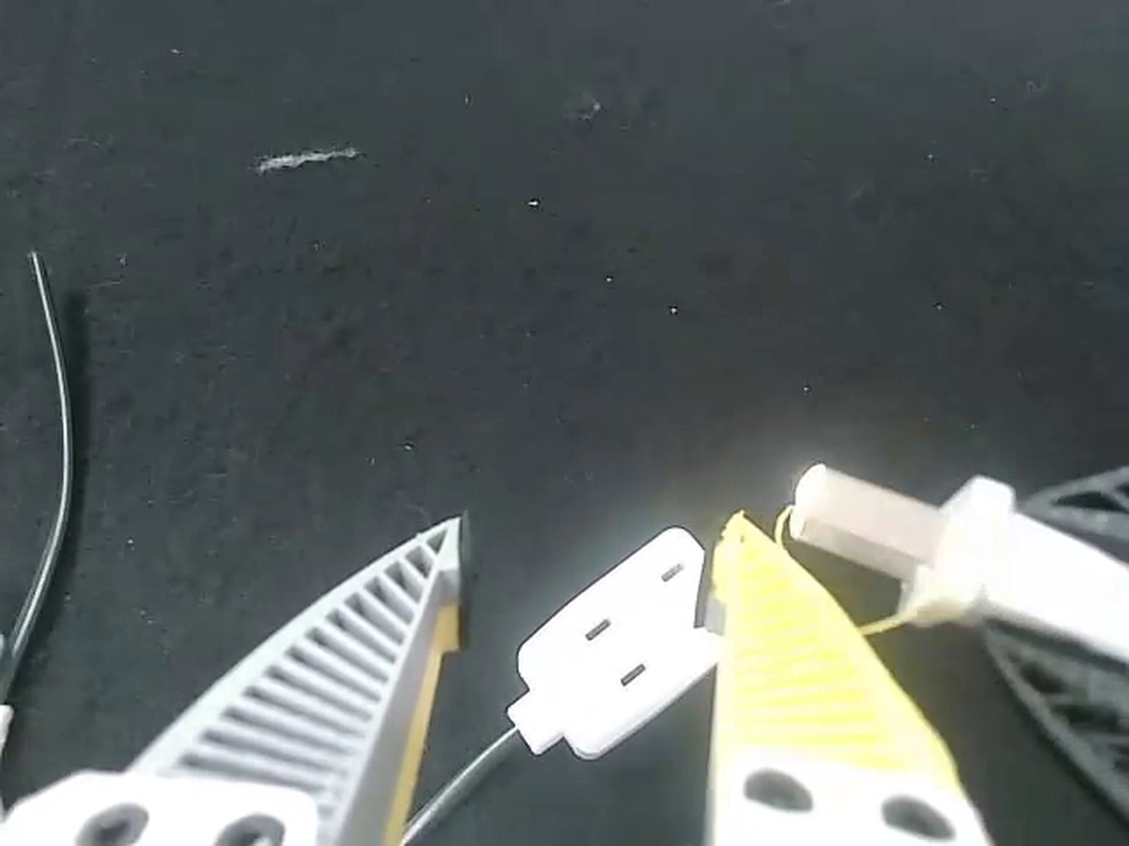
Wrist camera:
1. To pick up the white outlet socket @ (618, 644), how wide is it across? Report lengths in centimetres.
approximately 2.9 centimetres
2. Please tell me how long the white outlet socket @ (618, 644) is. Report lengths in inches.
approximately 1.9 inches
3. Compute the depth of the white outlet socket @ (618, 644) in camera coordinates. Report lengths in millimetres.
approximately 173 millimetres
